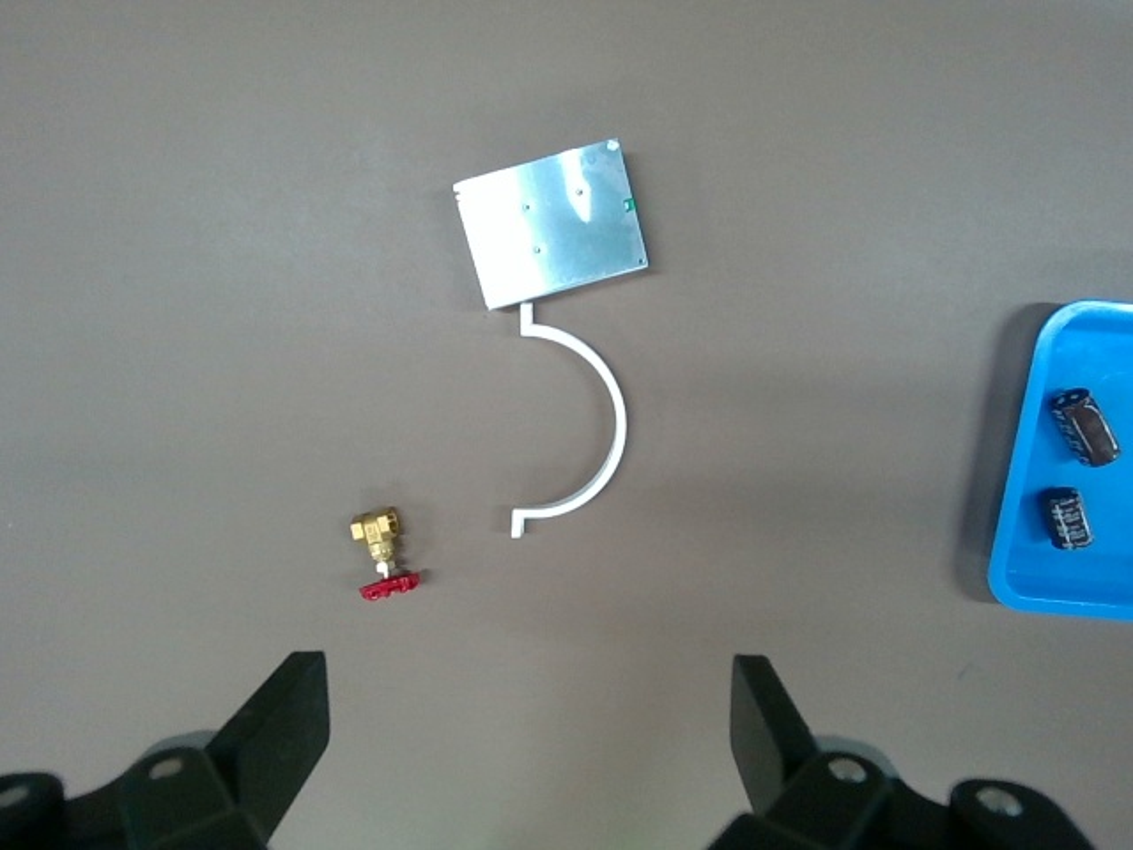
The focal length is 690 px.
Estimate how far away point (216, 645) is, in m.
0.639
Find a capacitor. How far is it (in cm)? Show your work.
Position in the image: (1063, 517)
Edge pixels: (1057, 489), (1076, 548)
Size in the image = √((1076 - 1057)² + (548 - 489)²) = 62 px
Physical size ≈ 5.2 cm
Distance = focal length · physical size / size in the image = 690 · 5.2 / 62 = 57.9 cm
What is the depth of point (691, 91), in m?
0.540
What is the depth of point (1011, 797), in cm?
9.4
